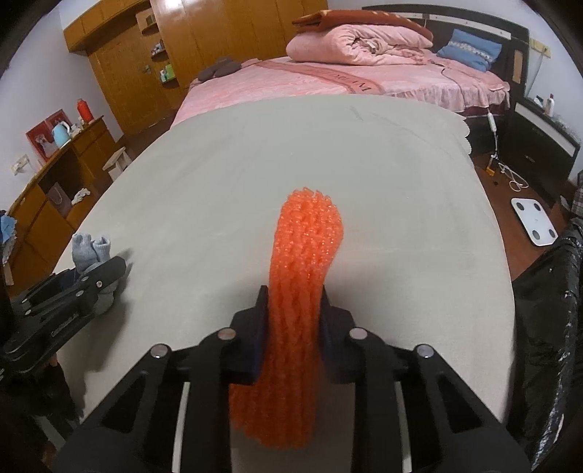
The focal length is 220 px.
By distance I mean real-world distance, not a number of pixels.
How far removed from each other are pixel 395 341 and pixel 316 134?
0.760 ft

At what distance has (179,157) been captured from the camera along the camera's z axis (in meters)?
0.287

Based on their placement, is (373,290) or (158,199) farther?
(158,199)

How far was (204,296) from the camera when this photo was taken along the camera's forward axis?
13.9 centimetres

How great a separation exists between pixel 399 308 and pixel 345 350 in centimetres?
5.8

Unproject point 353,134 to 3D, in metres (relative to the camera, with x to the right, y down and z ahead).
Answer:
(0.070, -0.120, 0.231)

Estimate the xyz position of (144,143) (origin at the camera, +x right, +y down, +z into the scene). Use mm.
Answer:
(-1903, -1219, 2217)

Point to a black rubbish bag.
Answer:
[547,328]

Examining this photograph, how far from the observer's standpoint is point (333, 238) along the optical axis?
12.4 centimetres

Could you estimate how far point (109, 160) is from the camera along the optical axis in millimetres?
1387

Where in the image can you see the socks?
[91,251]

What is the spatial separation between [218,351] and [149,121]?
154.36 inches

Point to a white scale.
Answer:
[534,222]

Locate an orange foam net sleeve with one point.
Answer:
(302,291)

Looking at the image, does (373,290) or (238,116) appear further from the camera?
(238,116)

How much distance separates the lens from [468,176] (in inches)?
6.61

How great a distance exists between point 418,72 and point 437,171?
97.5 centimetres

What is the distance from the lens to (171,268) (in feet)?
0.523

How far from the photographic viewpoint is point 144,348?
118mm

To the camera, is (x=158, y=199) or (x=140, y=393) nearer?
(x=140, y=393)

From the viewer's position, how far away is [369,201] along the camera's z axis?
16.5 cm
